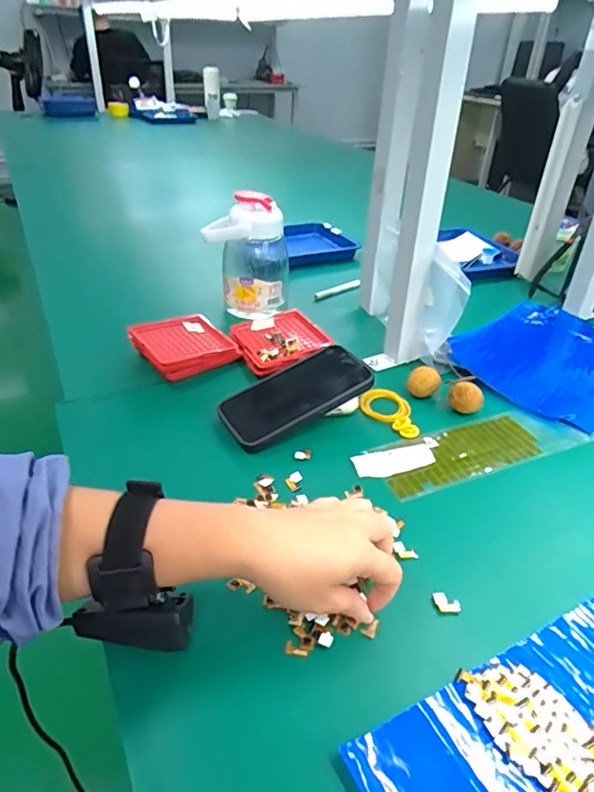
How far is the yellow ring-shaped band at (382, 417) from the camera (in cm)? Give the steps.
Edges: (359, 399), (411, 413)
True size across the view ≈ 6.0 cm
Size in pixels = sqrt((411 - 359)^2 + (413 - 399)^2) = 54 px
Focal length ≈ 520 px
Distance = focal length * true size / size in pixels = 520 * 6.0 / 54 = 57.8 cm
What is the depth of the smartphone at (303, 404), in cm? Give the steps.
Edges: (229, 432), (361, 361)
True size across the view ≈ 15.7 cm
Size in pixels = sqrt((361 - 229)^2 + (432 - 361)^2) = 150 px
Distance = focal length * true size / size in pixels = 520 * 15.7 / 150 = 54.4 cm
